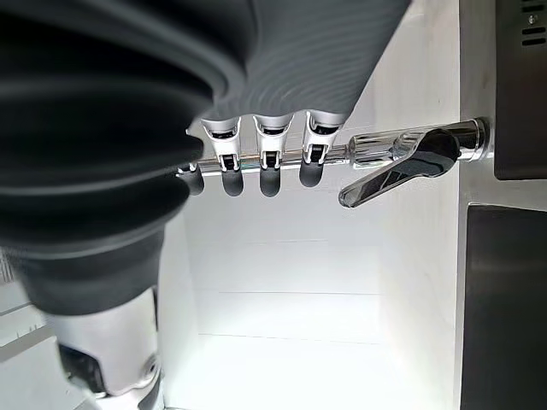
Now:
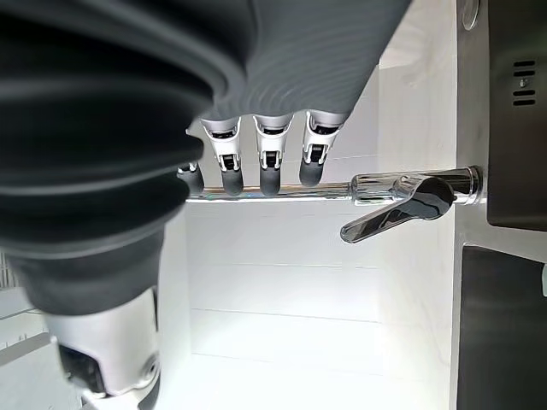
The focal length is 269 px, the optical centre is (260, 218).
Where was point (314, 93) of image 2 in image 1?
on the gripper
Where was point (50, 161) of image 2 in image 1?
on the gripper
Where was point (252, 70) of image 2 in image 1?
on the gripper
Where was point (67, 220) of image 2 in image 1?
on the gripper
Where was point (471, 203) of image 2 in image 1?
[477, 159]
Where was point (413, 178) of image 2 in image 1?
[414, 133]
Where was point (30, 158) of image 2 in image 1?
on the gripper
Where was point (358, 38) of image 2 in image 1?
on the gripper
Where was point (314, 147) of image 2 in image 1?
on the gripper
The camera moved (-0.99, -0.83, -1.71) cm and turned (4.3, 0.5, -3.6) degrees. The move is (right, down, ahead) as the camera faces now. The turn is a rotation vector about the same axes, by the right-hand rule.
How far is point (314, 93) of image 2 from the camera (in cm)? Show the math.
Same point in image 1: it moves with the camera, so can't triangulate
Depth: about 8.9 cm
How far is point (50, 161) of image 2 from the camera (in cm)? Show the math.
Same point in image 1: it moves with the camera, so can't triangulate
Depth: about 4.8 cm
